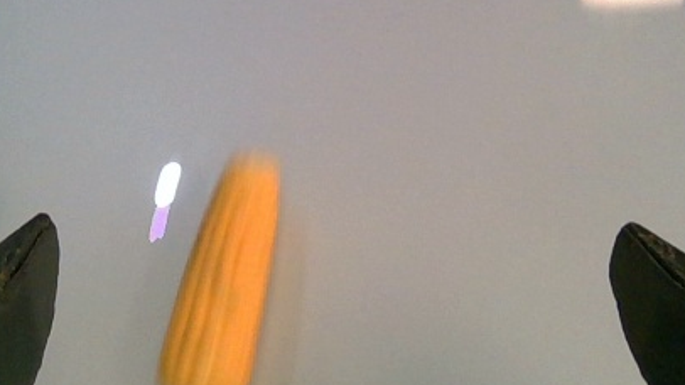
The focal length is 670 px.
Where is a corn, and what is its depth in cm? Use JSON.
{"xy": [208, 350], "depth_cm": 34.9}
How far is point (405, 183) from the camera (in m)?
0.46
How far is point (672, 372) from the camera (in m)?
0.09
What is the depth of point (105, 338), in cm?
41.0
